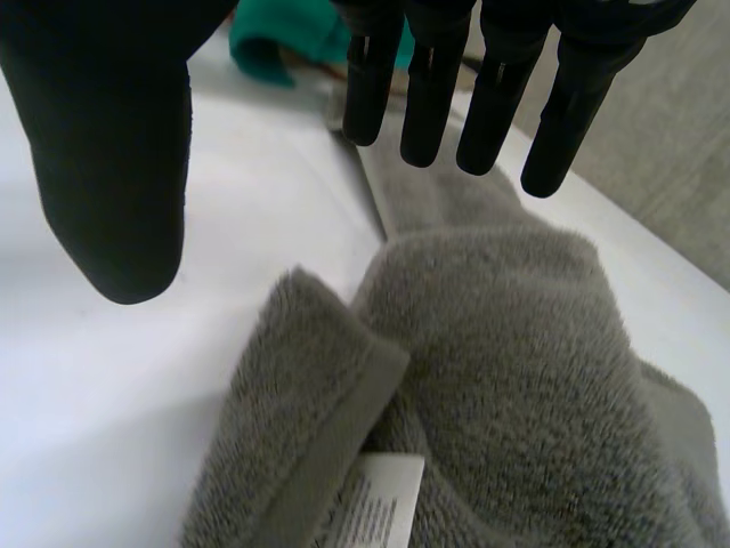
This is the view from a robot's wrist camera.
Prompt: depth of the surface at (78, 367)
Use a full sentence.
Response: From the lens, the surface at (78, 367) is about 18.0 cm away.

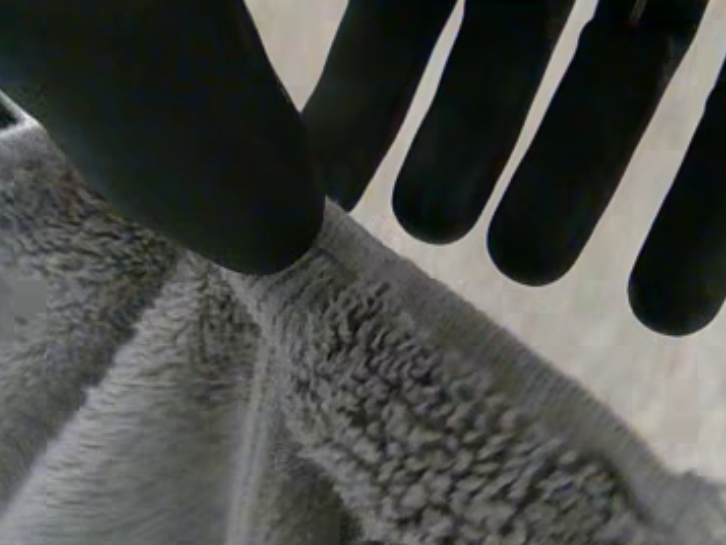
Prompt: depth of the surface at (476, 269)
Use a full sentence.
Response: From the lens, the surface at (476, 269) is about 68.6 cm away.

